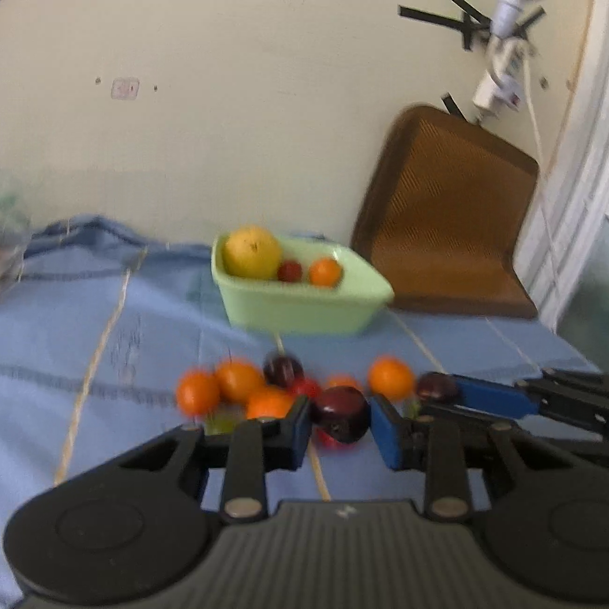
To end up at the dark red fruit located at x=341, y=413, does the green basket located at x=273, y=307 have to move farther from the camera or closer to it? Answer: closer
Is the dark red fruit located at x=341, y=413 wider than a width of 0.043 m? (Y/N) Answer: N
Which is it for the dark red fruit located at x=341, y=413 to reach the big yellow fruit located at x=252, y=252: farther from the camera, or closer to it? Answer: farther
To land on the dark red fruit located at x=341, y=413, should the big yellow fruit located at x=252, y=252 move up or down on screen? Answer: down
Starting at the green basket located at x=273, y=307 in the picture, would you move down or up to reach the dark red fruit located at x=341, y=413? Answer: down
